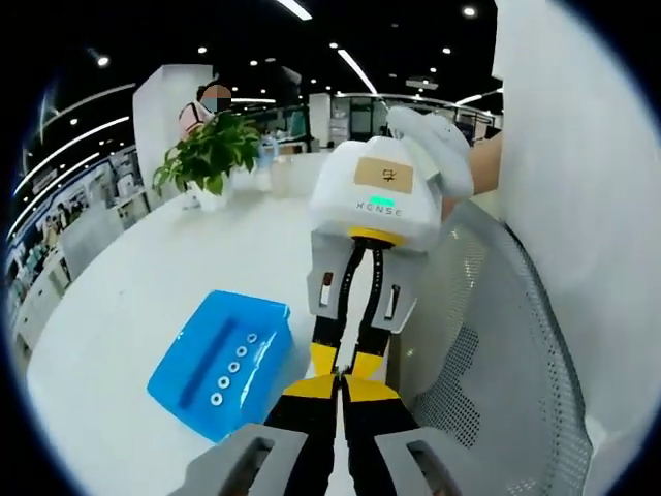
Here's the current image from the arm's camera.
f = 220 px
Can you estimate how far the point at (331, 181) is from the container at pixel (195, 362)? (Unit: cm) Answer in a sentence.
The container at pixel (195, 362) and the point at (331, 181) are 26.7 centimetres apart.
What's the depth to the point at (314, 309)? (Unit: cm) Answer in a sentence.
Along the camera's viewing axis, the point at (314, 309) is 16.0 centimetres out.
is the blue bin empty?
no, rings in it
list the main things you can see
blue bin, small rings, grey mesh basket, potted plant, white table, grippers, person
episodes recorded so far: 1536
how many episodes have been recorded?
1536 episodes
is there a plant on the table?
Yes, there's a leafy green one in a white pot toward the back.
